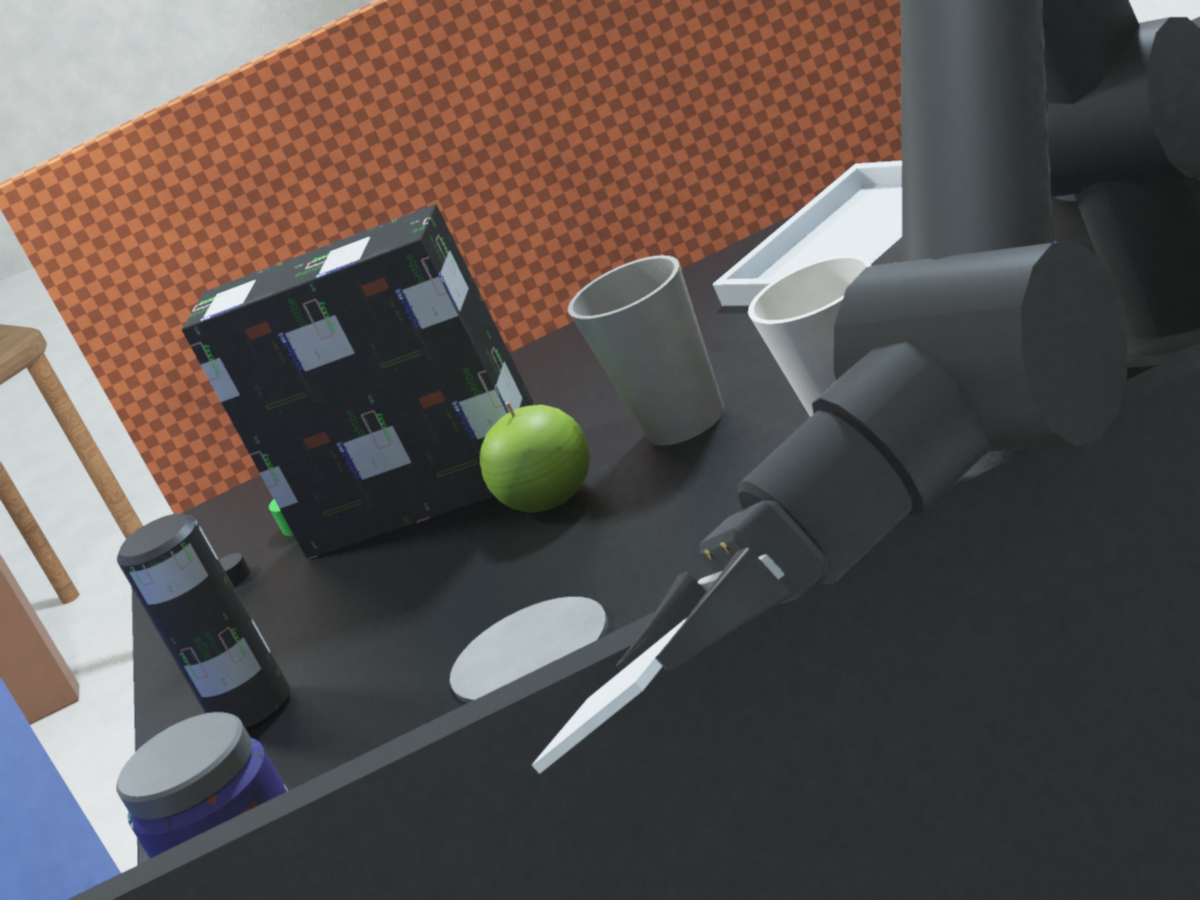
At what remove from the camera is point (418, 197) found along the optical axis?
7.097 ft

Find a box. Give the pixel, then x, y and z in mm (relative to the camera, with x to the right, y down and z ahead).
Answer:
(361,379), at (-157, -46, 1650)

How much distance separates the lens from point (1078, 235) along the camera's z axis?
1652 millimetres

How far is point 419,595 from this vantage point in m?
1.595

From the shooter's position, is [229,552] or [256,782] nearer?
[256,782]

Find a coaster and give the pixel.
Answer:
(526, 644)

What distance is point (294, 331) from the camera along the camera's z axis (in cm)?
163.9

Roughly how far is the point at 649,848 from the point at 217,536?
0.736 metres

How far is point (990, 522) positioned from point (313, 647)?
1.919 feet

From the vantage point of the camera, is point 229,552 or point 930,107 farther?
point 229,552

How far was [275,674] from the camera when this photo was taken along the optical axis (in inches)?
60.24

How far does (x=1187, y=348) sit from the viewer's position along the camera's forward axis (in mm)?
1372

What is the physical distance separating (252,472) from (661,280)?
2.264 ft

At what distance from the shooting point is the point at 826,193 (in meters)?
1.864

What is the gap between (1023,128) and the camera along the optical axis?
112.1 centimetres

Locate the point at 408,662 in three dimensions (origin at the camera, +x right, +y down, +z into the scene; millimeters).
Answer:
(-116, 129, 1518)

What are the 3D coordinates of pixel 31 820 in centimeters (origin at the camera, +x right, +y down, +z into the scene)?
(-41.5, 27.1, 182.8)

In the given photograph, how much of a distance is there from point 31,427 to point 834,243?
2.791m

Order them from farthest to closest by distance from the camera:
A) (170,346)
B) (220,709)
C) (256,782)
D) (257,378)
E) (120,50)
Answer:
(120,50) → (170,346) → (257,378) → (220,709) → (256,782)
